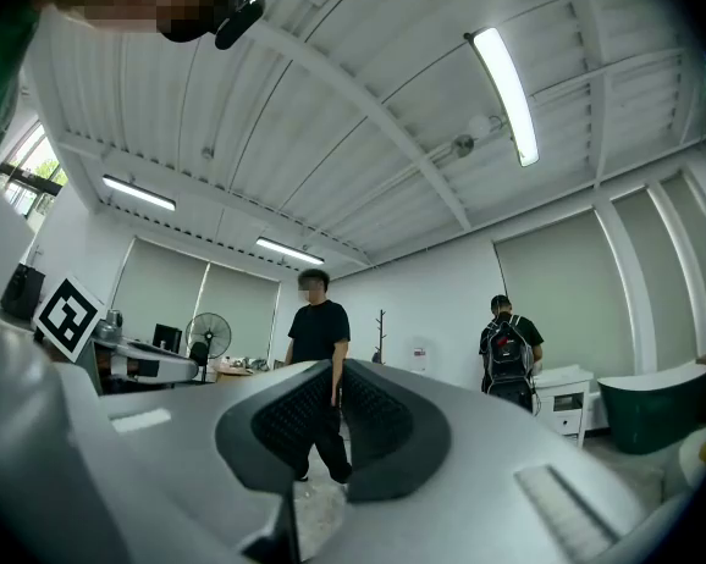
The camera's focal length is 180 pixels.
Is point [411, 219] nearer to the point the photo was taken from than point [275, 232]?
yep
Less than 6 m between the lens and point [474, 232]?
yep
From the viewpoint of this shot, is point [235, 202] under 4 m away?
yep
